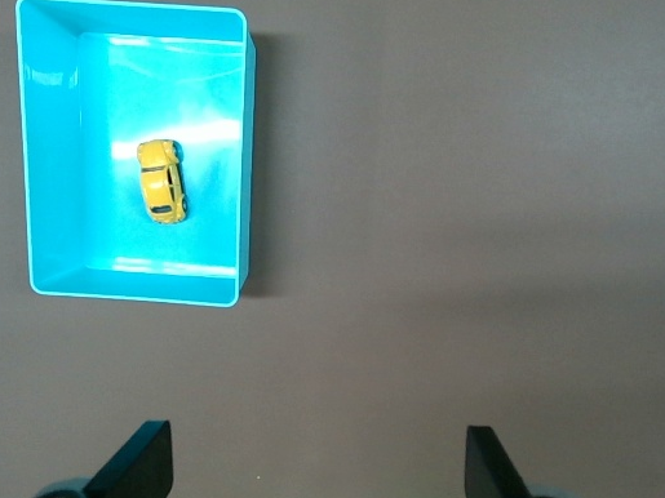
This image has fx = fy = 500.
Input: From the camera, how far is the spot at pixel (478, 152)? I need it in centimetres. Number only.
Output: 63.7
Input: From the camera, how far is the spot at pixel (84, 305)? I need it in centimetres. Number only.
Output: 68.8
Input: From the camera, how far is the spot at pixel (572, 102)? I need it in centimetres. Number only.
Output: 62.3
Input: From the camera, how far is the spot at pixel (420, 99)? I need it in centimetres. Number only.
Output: 63.0
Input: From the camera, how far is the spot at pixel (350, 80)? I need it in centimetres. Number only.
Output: 63.0
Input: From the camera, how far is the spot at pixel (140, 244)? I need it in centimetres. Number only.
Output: 67.6
